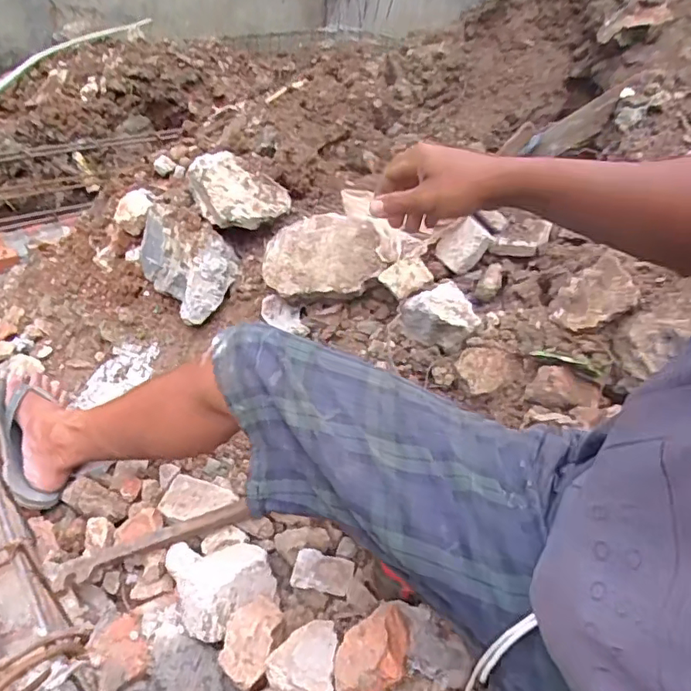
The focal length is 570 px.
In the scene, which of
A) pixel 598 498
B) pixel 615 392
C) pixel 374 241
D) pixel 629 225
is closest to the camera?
pixel 598 498

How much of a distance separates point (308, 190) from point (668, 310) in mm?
605

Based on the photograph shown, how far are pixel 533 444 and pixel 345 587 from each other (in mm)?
304

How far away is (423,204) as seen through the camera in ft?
1.777

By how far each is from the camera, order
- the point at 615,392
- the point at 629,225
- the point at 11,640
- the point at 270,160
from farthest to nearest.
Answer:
the point at 270,160 > the point at 615,392 > the point at 11,640 > the point at 629,225

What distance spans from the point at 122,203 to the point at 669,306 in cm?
98.0

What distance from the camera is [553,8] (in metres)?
0.969

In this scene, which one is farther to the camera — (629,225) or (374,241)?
(374,241)

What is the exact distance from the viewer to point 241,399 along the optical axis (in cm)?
61.9

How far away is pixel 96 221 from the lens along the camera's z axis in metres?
1.156

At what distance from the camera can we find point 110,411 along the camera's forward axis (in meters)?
0.768

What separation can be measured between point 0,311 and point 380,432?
0.983m

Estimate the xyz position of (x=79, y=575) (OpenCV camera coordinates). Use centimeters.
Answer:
(-33.5, 28.9, 71.1)

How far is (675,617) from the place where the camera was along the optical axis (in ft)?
0.807

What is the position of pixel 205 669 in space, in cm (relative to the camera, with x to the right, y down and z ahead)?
(-15.9, 36.7, 65.1)

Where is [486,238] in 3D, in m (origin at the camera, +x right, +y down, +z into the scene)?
(0.224, -0.172, 0.906)

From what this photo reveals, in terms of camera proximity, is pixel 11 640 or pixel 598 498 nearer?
pixel 598 498

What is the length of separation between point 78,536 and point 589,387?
0.730 meters

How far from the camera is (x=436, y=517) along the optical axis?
0.486 metres

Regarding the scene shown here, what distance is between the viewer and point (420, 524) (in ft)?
1.596

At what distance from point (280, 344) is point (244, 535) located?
0.300 meters

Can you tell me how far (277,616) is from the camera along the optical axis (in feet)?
2.155

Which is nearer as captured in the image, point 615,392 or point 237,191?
point 615,392
